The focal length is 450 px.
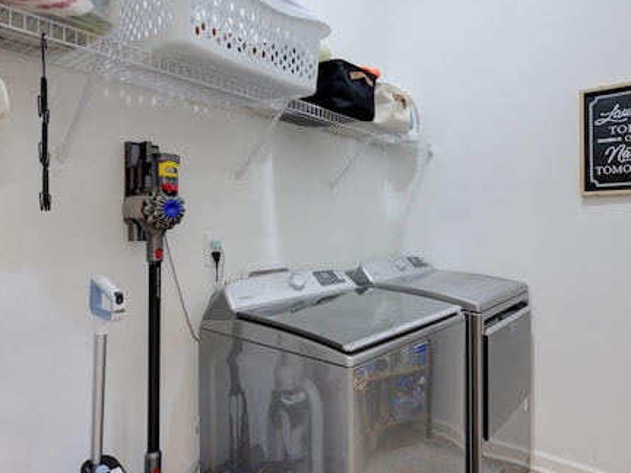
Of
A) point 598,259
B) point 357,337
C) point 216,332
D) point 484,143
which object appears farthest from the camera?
point 484,143

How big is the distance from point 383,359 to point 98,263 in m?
0.91

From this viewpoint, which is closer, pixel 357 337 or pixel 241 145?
pixel 357 337

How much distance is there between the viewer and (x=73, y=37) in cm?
116

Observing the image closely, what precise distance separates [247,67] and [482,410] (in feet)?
5.00

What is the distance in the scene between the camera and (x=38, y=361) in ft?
4.29

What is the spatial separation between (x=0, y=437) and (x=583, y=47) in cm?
272

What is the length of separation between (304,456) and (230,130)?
1213 mm

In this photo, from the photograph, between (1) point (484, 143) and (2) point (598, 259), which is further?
(1) point (484, 143)

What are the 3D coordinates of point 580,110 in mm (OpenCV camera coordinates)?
(1289, -611, 2094)

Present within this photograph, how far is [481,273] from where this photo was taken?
242cm

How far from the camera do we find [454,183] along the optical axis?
2.53 metres

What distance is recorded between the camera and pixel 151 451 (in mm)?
1433

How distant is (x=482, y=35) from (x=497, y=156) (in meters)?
0.68

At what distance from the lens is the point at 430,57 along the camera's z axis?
2.65m

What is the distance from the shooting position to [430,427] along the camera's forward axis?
56.9 inches

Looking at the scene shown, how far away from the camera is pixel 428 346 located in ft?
4.79

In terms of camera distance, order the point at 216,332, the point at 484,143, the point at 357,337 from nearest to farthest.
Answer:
the point at 357,337 → the point at 216,332 → the point at 484,143

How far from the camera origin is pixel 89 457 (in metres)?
1.34

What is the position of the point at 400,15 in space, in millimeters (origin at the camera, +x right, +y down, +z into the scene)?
(536, -1357, 2783)

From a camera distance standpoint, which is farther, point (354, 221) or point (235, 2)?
point (354, 221)

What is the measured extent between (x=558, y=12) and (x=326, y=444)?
7.50ft

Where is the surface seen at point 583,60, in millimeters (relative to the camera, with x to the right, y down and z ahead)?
(1302, -851, 2102)
